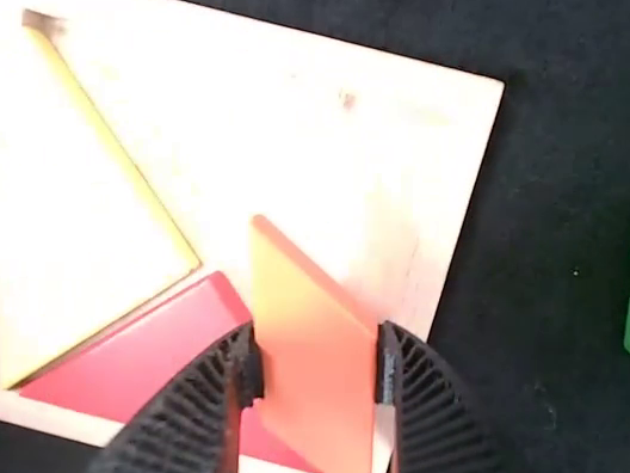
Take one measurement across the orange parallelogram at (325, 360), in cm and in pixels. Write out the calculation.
True span ≈ 2.8 cm
Edge pixels: (262, 362), (376, 360)
Apparent span = √((376 - 262)² + (362 - 360)²) = 114 px
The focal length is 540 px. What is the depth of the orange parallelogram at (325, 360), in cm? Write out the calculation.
Depth = focal length · true span / apparent span = 540 · 2.8 / 114 = 13.3 cm
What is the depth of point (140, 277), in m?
0.146
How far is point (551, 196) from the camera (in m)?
0.136
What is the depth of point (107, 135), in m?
0.138
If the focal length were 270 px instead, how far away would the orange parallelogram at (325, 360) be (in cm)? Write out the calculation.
Depth = focal length · true span / apparent span = 270 · 2.8 / 114 = 6.6 cm
